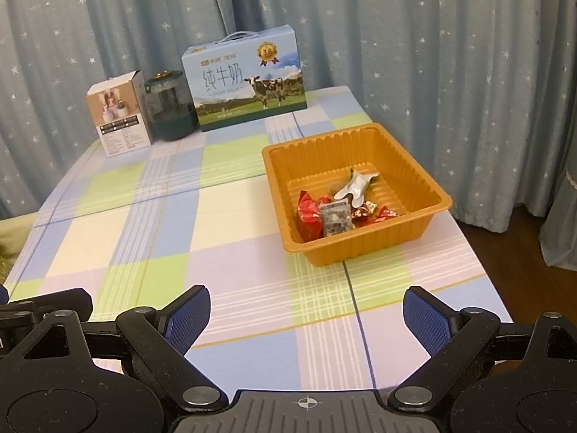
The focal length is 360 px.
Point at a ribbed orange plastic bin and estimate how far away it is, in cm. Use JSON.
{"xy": [311, 163], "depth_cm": 63.7}
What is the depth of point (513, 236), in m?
1.447
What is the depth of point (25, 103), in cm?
91.3
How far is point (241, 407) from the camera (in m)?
0.054
